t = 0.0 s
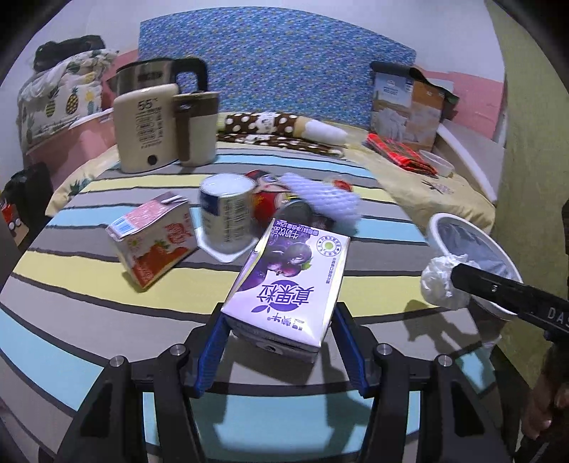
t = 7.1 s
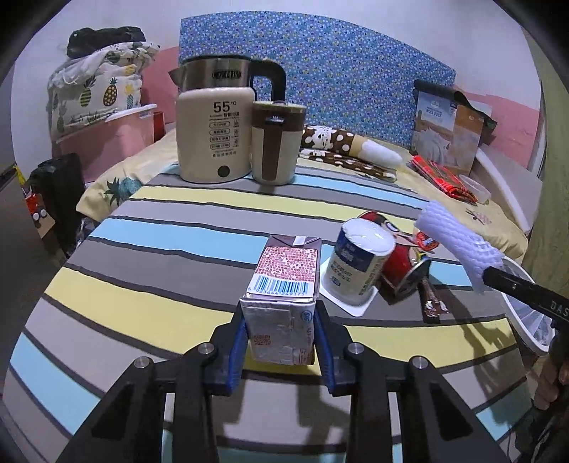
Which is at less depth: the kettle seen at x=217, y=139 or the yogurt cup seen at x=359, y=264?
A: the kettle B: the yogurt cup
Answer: B
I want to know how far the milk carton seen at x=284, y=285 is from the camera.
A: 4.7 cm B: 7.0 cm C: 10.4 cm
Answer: C
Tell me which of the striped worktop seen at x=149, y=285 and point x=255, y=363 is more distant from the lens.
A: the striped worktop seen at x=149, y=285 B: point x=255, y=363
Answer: A
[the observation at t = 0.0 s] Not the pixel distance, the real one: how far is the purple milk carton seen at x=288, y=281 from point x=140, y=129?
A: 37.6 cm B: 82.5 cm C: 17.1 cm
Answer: A
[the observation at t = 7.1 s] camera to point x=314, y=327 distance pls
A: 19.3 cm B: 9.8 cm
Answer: B
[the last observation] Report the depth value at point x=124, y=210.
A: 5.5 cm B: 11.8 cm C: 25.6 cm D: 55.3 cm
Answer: C
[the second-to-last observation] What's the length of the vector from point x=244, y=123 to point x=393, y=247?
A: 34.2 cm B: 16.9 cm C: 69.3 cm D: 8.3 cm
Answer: C
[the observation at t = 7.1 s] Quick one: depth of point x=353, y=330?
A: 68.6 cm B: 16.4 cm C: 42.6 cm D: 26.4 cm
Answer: B
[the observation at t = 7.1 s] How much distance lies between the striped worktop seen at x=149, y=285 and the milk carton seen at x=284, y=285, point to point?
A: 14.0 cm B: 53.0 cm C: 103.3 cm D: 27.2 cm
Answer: A
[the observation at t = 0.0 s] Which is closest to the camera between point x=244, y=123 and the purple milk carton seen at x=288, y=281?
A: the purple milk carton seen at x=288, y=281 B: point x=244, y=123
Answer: A
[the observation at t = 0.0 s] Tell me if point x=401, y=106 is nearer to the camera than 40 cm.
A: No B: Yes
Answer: A
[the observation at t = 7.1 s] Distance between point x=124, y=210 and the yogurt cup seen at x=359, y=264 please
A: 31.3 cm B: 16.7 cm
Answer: A
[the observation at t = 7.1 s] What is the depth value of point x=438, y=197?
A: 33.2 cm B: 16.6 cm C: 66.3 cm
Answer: C
